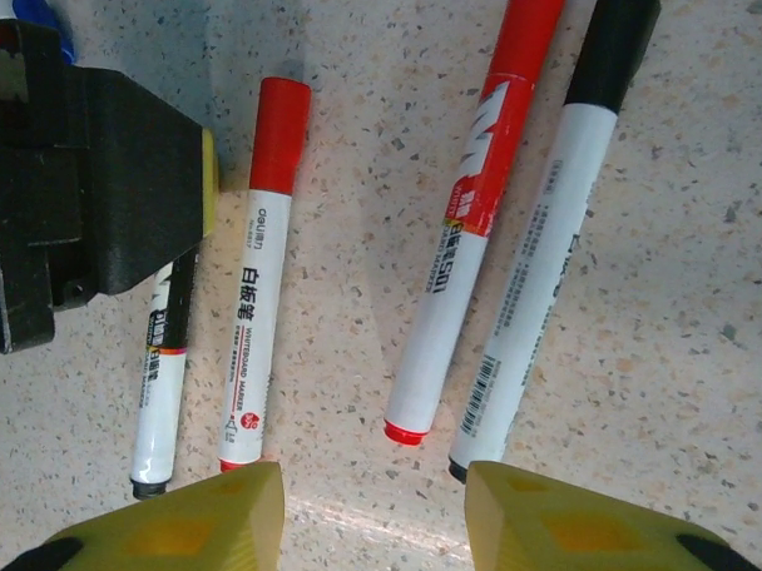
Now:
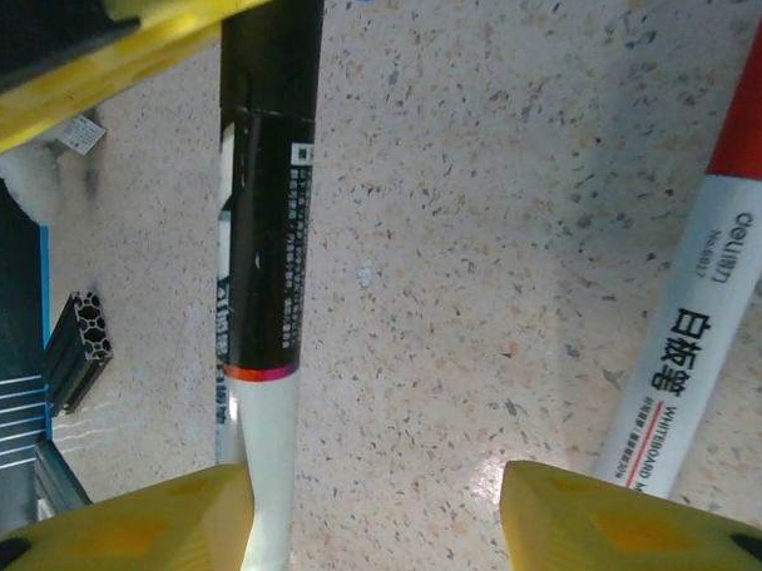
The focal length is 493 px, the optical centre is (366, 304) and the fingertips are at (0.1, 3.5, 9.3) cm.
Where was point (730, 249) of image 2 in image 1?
[259, 229]
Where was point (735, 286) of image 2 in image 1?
[265, 250]
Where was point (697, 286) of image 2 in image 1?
[248, 252]
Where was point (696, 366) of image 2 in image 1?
[256, 300]
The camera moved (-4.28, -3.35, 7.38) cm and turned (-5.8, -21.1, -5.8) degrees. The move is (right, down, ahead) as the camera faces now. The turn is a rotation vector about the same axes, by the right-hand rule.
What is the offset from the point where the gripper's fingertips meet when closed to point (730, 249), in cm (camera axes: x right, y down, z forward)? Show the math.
Match in image 1: (259, 229)
Lens distortion: small
Without the rotation = (259, 229) rotated by (5.8, 21.1, 5.8) degrees = (453, 176)
Disparity in x = 453 - 730 = -277 px
Pixels from centre = 453 - 366 = 87 px
Depth = (focal length · move right - pixels from centre · move ahead) / disparity = (493 · (-4.28) - 87 · 7.38) / (-277) = (-2110.04 - 642.06) / (-277) = -2752.1 / (-277) = 9.9 cm
Right of the camera = (x - centre x) · depth / focal length = (730 - 366) · 9.9 / 493 = 7.3 cm
Down from the camera = (y - centre y) · depth / focal length = (249 - 304) · 9.9 / 493 = -1.1 cm
From the fingertips = (right, down, depth) - fingertips = (7.3, -1.1, 9.9) - (0.1, 3.5, 9.3) = (7.2, -4.6, 0.6) cm
Between the fingers? no
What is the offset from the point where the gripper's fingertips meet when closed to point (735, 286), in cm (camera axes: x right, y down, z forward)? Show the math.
Match in image 1: (265, 250)
Lens distortion: small
Without the rotation = (265, 250) rotated by (5.8, 21.1, 5.8) degrees = (457, 198)
Disparity in x = 457 - 735 = -278 px
Pixels from centre = 457 - 366 = 91 px
Depth = (focal length · move right - pixels from centre · move ahead) / disparity = (493 · (-4.28) - 91 · 7.38) / (-278) = (-2110.04 - 671.58) / (-278) = -2781.62 / (-278) = 10.0 cm
Right of the camera = (x - centre x) · depth / focal length = (735 - 366) · 10.0 / 493 = 7.5 cm
Down from the camera = (y - centre y) · depth / focal length = (286 - 304) · 10.0 / 493 = -0.4 cm
From the fingertips = (right, down, depth) - fingertips = (7.5, -0.4, 10.0) - (0.1, 3.5, 9.3) = (7.4, -3.9, 0.7) cm
Between the fingers? no
